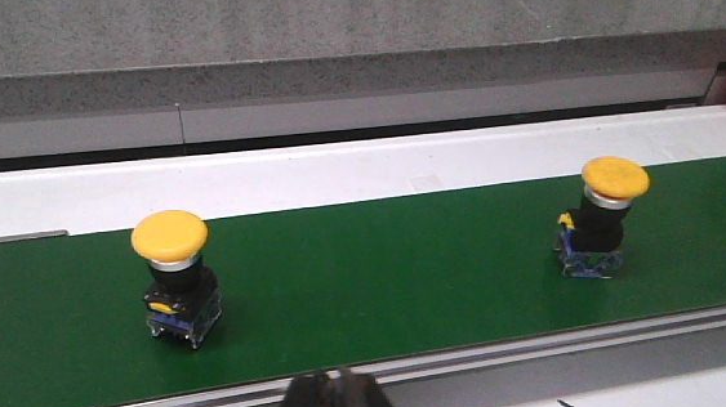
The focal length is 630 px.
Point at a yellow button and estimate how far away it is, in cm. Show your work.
Pixel: (168, 236)
Edges: (132, 236), (206, 236)
Size in the image = 206 - 132 = 74 px
True size ≈ 3.9 cm
Depth = focal length × true size / size in the image = 630 × 3.9 / 74 = 33.2 cm
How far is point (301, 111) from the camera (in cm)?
63.8
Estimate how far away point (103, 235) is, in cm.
44.1
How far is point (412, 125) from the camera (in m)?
0.680
